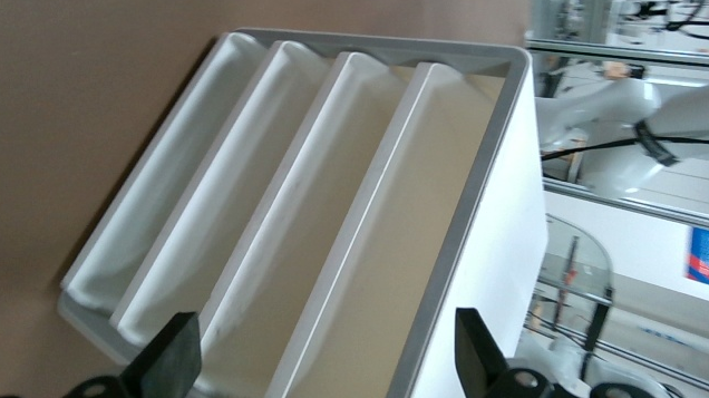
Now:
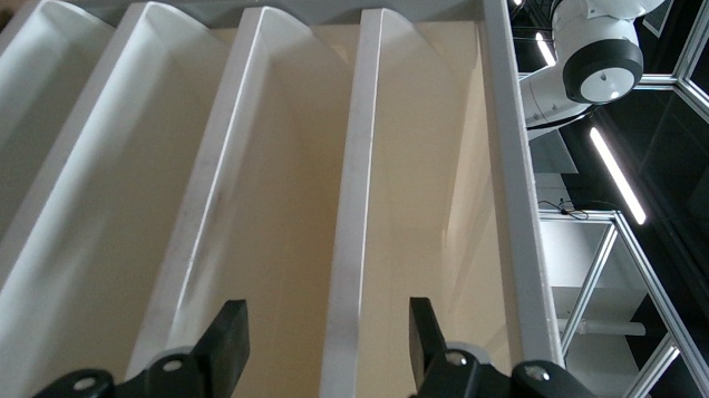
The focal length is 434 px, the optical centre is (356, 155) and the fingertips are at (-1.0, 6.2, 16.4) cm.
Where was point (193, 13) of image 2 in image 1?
[314, 48]
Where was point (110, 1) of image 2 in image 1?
[271, 33]
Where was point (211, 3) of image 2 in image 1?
[324, 44]
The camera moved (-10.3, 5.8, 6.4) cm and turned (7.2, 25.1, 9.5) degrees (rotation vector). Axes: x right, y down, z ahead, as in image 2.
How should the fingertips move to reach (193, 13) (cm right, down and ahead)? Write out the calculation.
Same point in image 1: (314, 48)
Lens distortion: small
With the camera's turn undone = (314, 48) rotated by (-7.2, -25.1, -9.5) degrees = (87, 119)
Shift in x = 87 − 193 = -106 px
Pixels from centre = 87 − 356 = -269 px
Depth = (focal length × move right − pixels from centre × move ahead) / shift = (434 × (-10.3) − (-269) × 6.4) / (-106) = (-4470.2 − (-1721.6)) / (-106) = -2748.6 / (-106) = 25.9 cm
Right of the camera ≈ -9.9 cm
Down from the camera ≈ -8.5 cm
From the fingertips = (right, down, depth) − fingertips = (-9.9, -8.5, 25.9) − (-1.0, 6.2, 16.4) = (-8.9, -14.7, 9.5) cm
Would closing now pinch that exact spot? no
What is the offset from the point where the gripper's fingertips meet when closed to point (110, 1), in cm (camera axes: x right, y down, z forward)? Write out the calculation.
Same point in image 1: (271, 33)
Lens distortion: small
With the camera's turn undone = (271, 33) rotated by (-7.2, -25.1, -9.5) degrees = (25, 107)
Shift in y = 107 − 1 = 106 px
Pixels from centre = 107 − 155 = -48 px
Depth = (focal length × move down − pixels from centre × move ahead) / shift = (434 × 5.8 − (-48) × 6.4) / 106 = (2517.2 − (-307.2)) / 106 = 2824.4 / 106 = 26.6 cm
Right of the camera ≈ -15.2 cm
Down from the camera ≈ -9.6 cm
From the fingertips = (right, down, depth) − fingertips = (-15.2, -9.6, 26.6) − (-1.0, 6.2, 16.4) = (-14.2, -15.8, 10.2) cm
Would closing now pinch that exact spot? no
